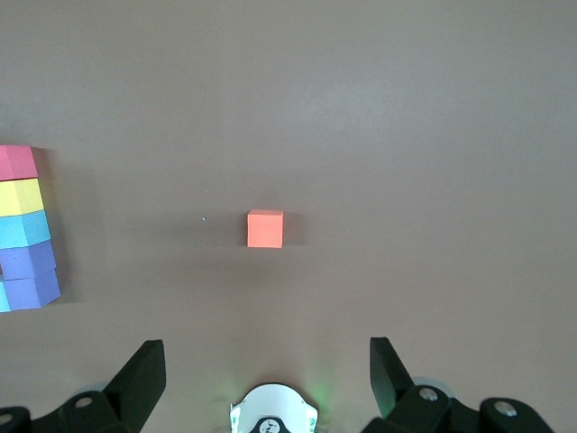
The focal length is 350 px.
Prompt: A person stands across from the camera looking straight at it. To that person, is the red block near [16, 161] on the right or left side of the orange cube near [265, 223]?
Response: Right.

Prompt: Someone behind the camera has a finger on the orange cube near [265, 223]. Should I tell them to slide it right or left to reach the yellow block near [21, 198]?
Response: Left.

Prompt: For a narrow frame that holds only half the photo, left or right, which half should go in so the yellow block near [21, 198] is excluded?
Response: Right.

Prompt: Suppose the planner flips the frame vertically. Which side, left or right, holds the red block near [16, 161]?
Response: Left.

